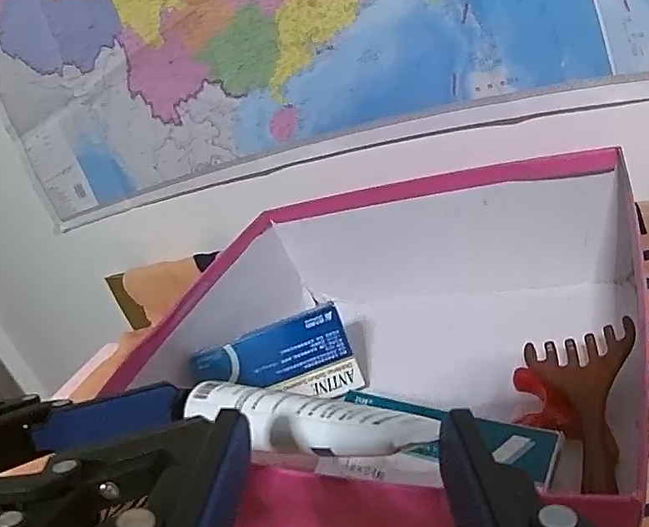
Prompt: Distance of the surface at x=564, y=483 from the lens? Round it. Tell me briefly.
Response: Depth: 22 cm.

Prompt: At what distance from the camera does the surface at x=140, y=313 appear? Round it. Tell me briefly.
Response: 67 cm or so.

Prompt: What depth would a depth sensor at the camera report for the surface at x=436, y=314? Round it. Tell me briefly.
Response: Roughly 39 cm from the viewpoint.

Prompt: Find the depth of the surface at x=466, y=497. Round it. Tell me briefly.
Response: About 9 cm.

